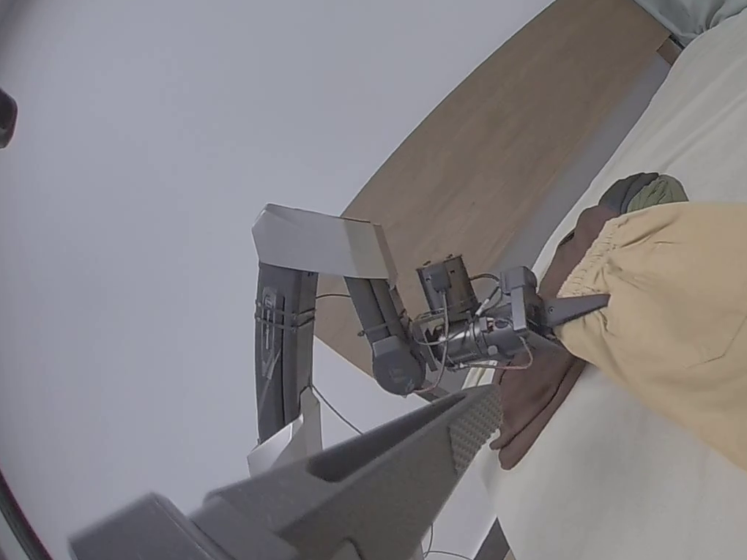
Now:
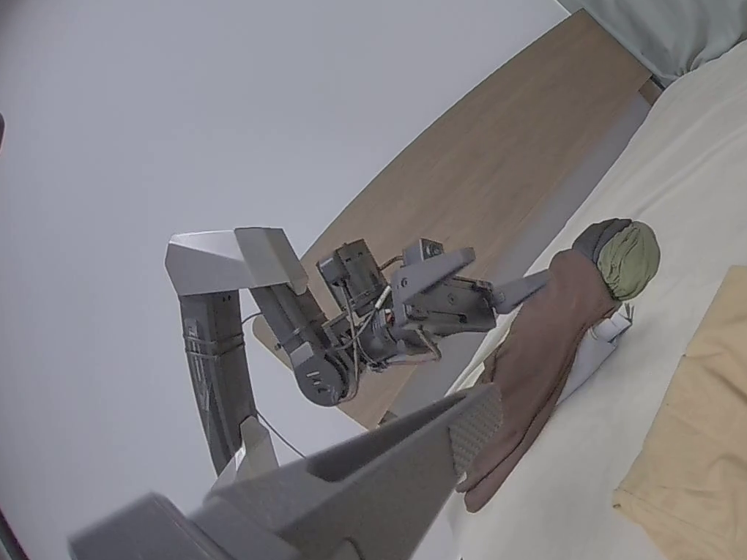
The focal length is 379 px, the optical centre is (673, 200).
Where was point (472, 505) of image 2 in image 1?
[506, 462]
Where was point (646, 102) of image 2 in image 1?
[665, 61]
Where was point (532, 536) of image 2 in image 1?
[568, 489]
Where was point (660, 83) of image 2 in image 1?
[680, 42]
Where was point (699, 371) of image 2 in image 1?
[736, 310]
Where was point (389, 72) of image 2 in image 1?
[407, 43]
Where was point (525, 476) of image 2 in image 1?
[559, 430]
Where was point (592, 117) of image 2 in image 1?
[612, 78]
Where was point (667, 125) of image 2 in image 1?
[689, 82]
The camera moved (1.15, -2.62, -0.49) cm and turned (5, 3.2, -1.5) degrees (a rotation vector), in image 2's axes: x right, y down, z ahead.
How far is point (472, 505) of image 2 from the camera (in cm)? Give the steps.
In image 1: (506, 462)
Lens distortion: too large to triangulate
Estimated depth ≈ 40.3 cm
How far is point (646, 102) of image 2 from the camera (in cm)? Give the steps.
In image 1: (665, 61)
Lens distortion: small
With the camera's turn undone = (665, 61) rotated by (-5, -3.2, 1.5) degrees = (647, 97)
Parallax in y = 97 - 102 = -5 px, too small to triangulate
Estimated depth ≈ 147.3 cm
